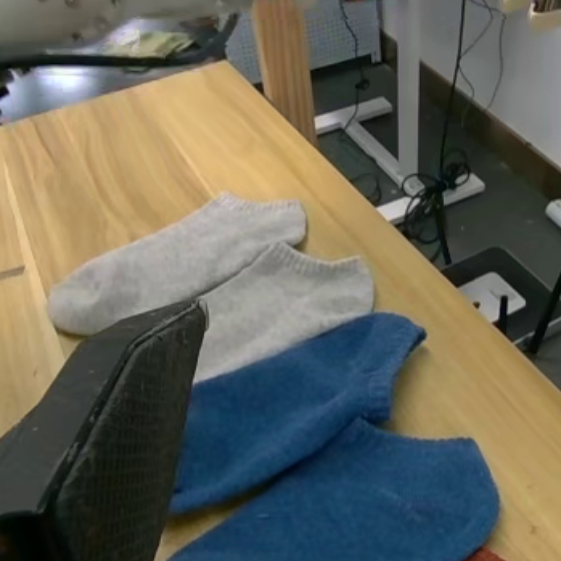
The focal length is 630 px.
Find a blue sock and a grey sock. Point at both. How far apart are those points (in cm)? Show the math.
Blue sock: at (259, 418), depth ≈ 34.2 cm
Grey sock: at (172, 266), depth ≈ 45.3 cm
Offset in the image plane ≈ 11.4 cm
Depth offset = 45.3 - 34.2 = 11.1 cm
Total distance = √(offset in the image plane² + depth offset²) = √(11.4² + 11.1²) = 15.9 cm
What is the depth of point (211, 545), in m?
0.294
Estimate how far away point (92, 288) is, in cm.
44.6
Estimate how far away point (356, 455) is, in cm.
32.8
